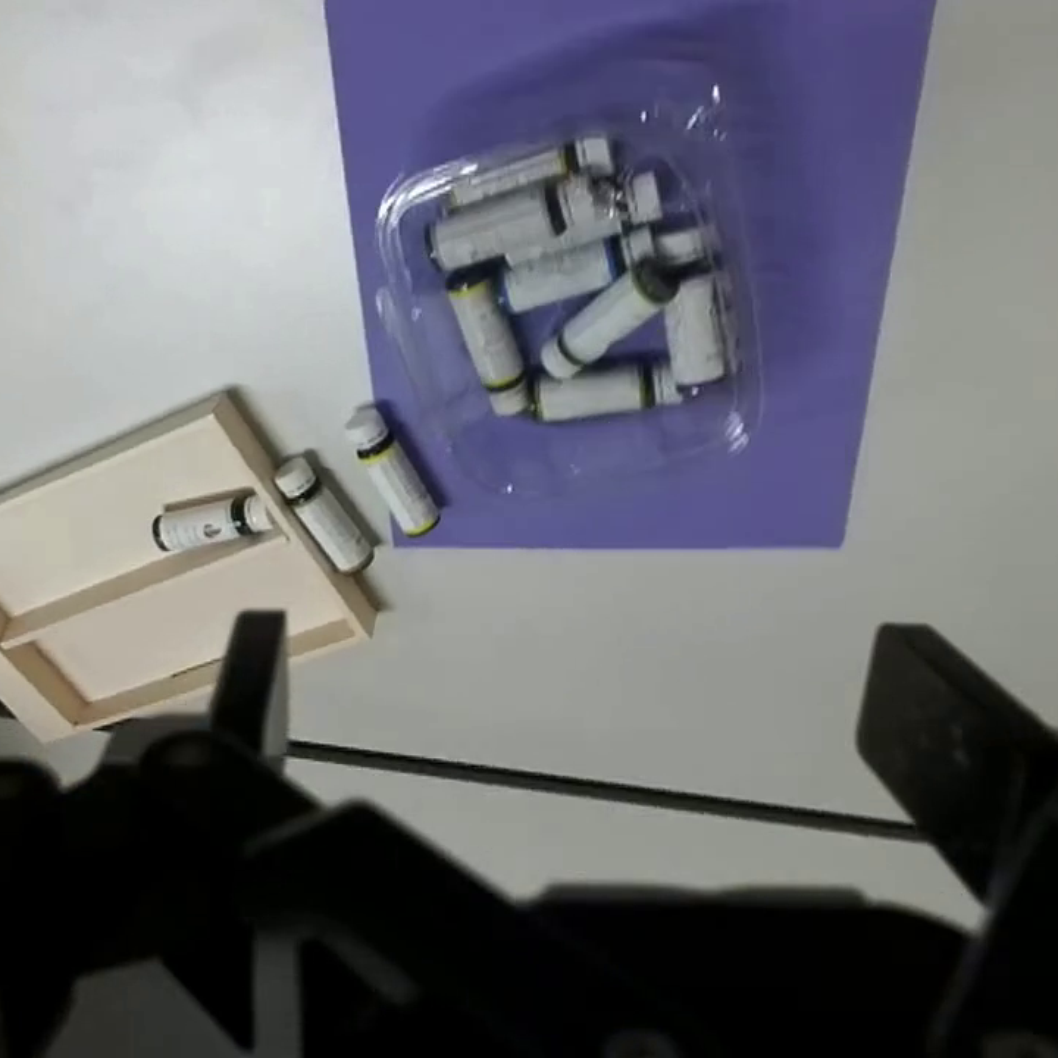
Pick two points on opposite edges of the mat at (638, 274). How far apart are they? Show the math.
Physical span ~ 26.1 cm
Edge pixels: (357, 274), (888, 274)
Span in the image = 888 - 357 = 531 px
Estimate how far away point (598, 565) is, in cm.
65.4
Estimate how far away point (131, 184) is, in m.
0.556
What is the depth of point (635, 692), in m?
0.713
